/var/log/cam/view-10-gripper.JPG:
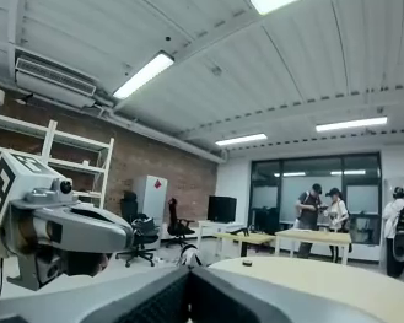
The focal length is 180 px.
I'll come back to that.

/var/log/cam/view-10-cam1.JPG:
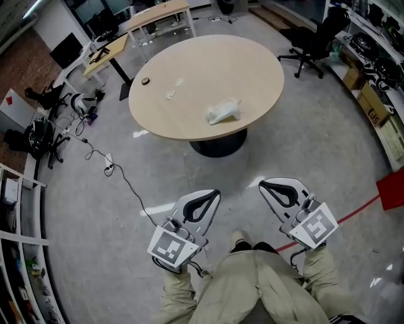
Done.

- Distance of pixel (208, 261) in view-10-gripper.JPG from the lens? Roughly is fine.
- 3.3 m or so.
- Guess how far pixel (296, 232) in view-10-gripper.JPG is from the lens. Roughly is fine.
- Close to 2.7 m.
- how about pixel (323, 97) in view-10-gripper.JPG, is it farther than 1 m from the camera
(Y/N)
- Y
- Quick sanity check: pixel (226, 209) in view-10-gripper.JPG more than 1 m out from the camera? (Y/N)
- Y
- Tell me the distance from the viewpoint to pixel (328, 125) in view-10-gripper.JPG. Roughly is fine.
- Roughly 2.9 m.
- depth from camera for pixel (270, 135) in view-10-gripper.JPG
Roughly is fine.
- Around 4.6 m.
